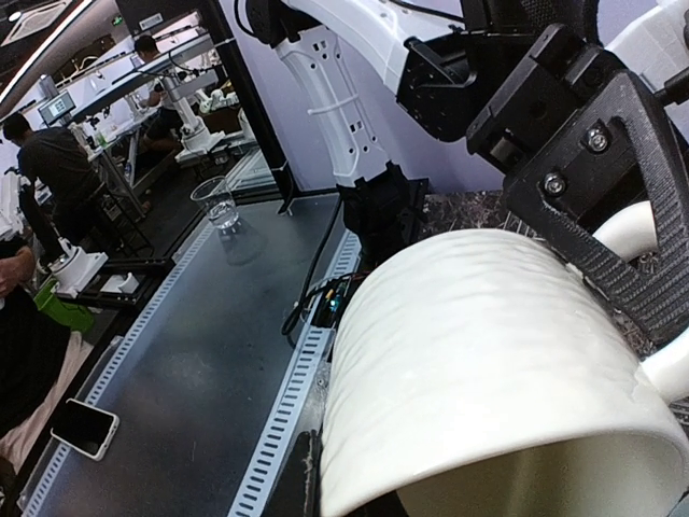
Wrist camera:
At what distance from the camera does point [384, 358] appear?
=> 0.079 metres
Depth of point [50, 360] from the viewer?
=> 0.631 metres
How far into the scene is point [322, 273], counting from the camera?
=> 0.574 metres
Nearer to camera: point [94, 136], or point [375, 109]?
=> Point [375, 109]
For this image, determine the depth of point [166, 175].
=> 3.591 metres
